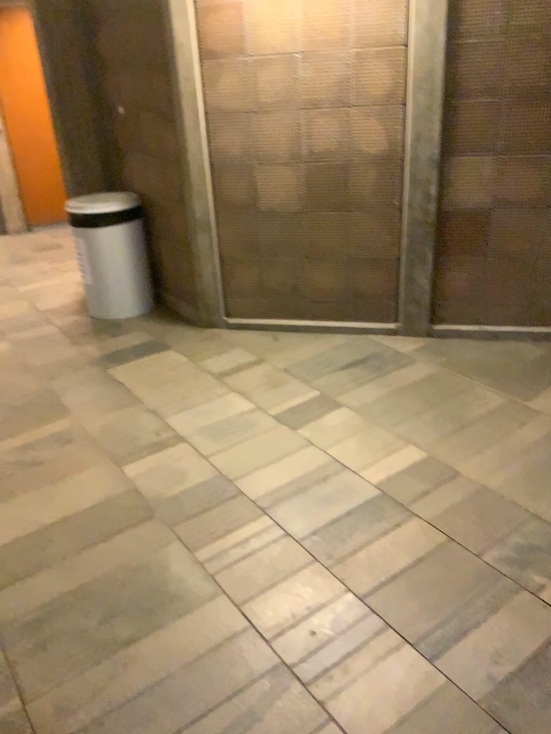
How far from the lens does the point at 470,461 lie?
2369 mm

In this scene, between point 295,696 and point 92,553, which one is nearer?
point 295,696

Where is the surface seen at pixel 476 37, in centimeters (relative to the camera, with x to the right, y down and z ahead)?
(91, -145, 276)

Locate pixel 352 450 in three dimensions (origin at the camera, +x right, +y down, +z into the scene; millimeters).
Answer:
(319, 369, 2480)

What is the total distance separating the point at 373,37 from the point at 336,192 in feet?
2.40

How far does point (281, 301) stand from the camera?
3.58m

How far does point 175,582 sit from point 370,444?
3.25 ft

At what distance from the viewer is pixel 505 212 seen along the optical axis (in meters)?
3.06

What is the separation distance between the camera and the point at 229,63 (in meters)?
3.05

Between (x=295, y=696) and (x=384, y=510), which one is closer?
(x=295, y=696)

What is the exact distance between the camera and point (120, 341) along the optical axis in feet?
11.8

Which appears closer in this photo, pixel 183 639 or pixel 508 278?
pixel 183 639

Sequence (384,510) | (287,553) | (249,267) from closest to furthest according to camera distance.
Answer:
(287,553) < (384,510) < (249,267)

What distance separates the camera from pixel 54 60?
3.86 meters

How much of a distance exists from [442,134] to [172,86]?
1.39 m

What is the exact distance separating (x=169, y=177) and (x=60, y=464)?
5.95 ft

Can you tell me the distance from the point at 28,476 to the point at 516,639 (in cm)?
183

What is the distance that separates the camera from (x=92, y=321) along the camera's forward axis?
12.8 feet

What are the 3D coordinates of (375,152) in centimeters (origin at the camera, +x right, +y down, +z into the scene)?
(51, -104, 308)

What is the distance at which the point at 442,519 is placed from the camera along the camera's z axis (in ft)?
6.86

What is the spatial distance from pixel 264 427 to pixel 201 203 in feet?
4.61

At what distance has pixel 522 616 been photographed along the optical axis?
172 centimetres

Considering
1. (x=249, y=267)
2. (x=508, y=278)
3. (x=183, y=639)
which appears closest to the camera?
(x=183, y=639)
